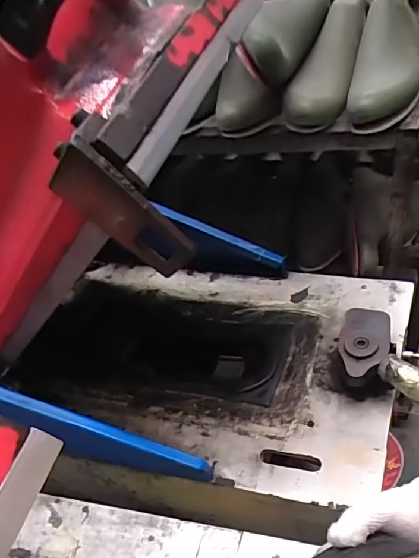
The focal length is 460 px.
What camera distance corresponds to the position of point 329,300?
29.22 inches

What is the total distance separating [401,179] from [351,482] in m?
0.440

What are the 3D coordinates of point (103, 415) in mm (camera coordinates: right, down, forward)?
(-153, 210, 672)

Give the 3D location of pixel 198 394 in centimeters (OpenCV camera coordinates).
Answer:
(-1.6, 17.6, 65.6)

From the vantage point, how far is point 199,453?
0.584 m

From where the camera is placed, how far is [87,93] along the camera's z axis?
41.4cm

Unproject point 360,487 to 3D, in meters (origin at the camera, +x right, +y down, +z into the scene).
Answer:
(0.180, 0.253, 0.492)

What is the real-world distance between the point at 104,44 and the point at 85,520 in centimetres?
49.7

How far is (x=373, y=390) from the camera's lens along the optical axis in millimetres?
592

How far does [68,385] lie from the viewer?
724 millimetres

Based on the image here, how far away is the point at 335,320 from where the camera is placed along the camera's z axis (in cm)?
70.5

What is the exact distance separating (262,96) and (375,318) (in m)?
0.327

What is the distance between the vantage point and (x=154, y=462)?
557 millimetres

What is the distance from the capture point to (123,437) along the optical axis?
547mm

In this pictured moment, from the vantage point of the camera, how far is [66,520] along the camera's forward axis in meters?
0.559
